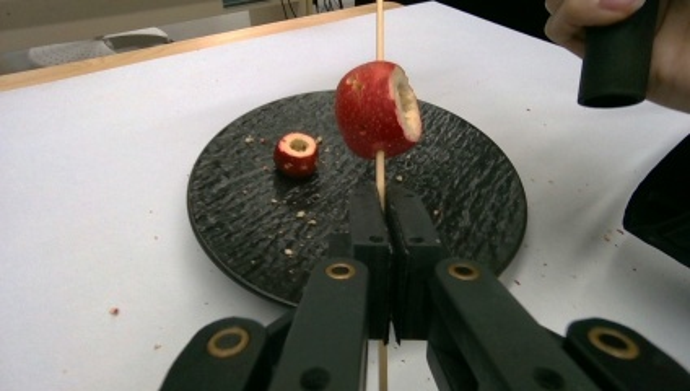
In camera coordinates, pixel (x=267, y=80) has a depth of thirty-six centimetres.
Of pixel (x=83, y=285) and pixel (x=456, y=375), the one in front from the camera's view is pixel (x=456, y=375).
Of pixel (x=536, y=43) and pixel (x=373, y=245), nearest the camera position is pixel (x=373, y=245).
